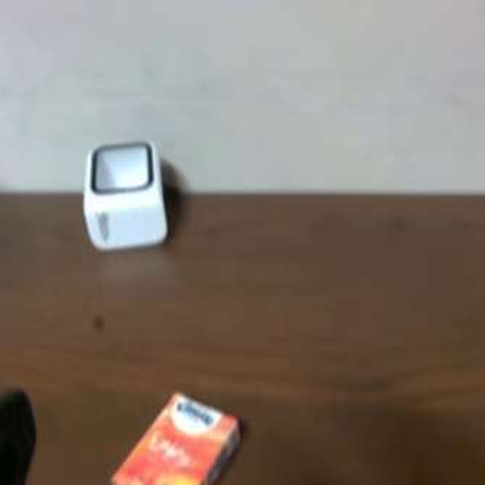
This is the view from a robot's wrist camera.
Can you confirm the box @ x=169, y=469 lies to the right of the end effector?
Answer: No.
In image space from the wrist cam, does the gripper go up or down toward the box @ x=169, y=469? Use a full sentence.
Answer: Going by the hand-eye camera, the hand must shift toward the box @ x=169, y=469 down.
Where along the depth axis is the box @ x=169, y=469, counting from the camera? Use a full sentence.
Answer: The z-distance from the camera to the box @ x=169, y=469 is 28.5 cm.
